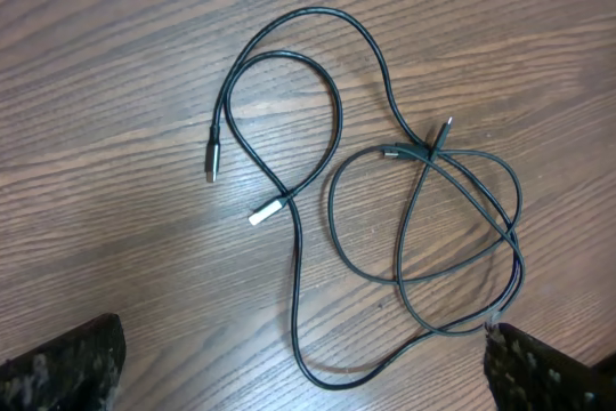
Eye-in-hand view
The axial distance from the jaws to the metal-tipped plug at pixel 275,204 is 0.20 m.
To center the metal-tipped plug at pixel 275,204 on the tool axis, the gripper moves 0.03 m to the left and 0.06 m down.
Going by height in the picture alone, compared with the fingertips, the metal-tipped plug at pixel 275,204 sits higher.
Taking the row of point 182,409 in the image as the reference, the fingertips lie above it.
